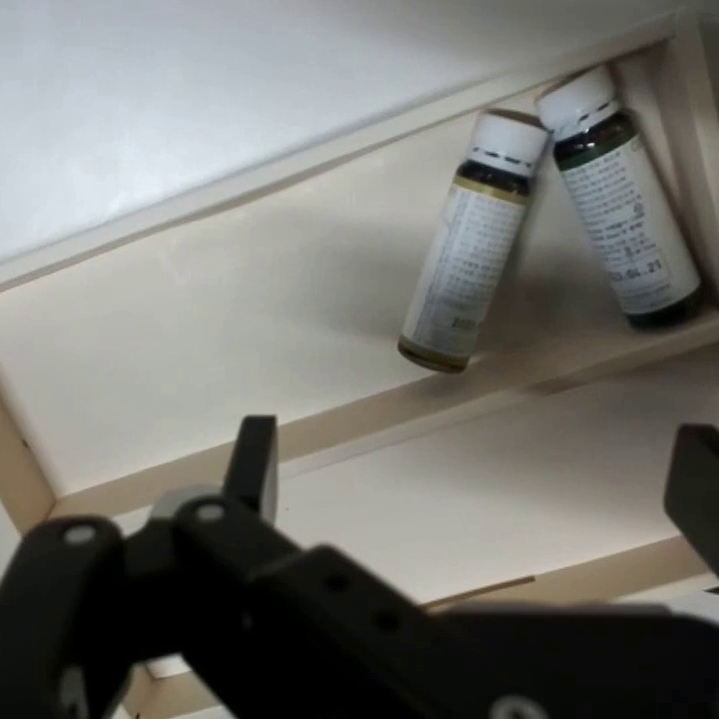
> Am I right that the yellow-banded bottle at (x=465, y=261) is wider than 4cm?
No.
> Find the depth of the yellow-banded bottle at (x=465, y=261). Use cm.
Approximately 22.2cm.
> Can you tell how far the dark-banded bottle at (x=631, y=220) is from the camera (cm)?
Approximately 21.2cm.
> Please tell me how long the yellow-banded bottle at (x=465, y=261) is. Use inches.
Approximately 3.2in.
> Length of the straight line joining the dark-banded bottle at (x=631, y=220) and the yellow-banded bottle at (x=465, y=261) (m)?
Approximately 0.048m.
